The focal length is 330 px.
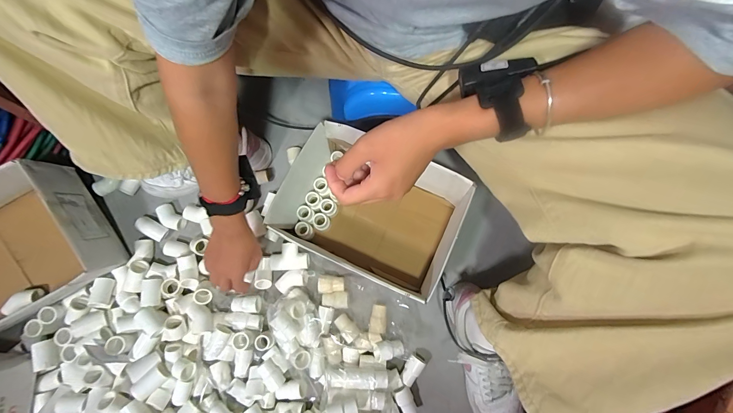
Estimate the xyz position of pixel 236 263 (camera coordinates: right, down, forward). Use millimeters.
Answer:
(-205, 89, 521)

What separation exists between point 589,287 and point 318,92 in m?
0.64

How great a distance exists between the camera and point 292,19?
0.39 m

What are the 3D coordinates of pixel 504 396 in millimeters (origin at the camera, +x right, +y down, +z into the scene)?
(231, 317, 553)

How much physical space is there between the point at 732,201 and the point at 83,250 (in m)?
0.81

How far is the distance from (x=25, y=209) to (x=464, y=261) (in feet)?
2.85

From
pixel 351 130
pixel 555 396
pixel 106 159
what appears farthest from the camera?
pixel 351 130

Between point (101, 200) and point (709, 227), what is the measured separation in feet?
2.98

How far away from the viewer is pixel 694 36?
9.27 inches

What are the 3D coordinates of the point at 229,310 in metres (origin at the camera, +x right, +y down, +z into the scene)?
(-0.261, 0.197, 0.629)

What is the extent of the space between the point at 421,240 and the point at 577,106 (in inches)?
16.57

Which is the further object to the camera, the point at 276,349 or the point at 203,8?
the point at 276,349

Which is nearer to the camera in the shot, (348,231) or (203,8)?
(203,8)

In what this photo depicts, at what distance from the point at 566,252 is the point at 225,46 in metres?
0.38

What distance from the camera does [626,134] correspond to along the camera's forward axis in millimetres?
286

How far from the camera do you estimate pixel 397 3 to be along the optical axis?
30.2 centimetres

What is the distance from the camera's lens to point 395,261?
649mm

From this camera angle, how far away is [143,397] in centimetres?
55.0

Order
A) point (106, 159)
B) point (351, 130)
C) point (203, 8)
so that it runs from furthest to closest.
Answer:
point (351, 130)
point (106, 159)
point (203, 8)

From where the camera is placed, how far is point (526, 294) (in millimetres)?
414

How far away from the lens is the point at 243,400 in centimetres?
57.8

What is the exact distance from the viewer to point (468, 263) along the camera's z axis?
660 millimetres

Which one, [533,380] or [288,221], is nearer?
[533,380]
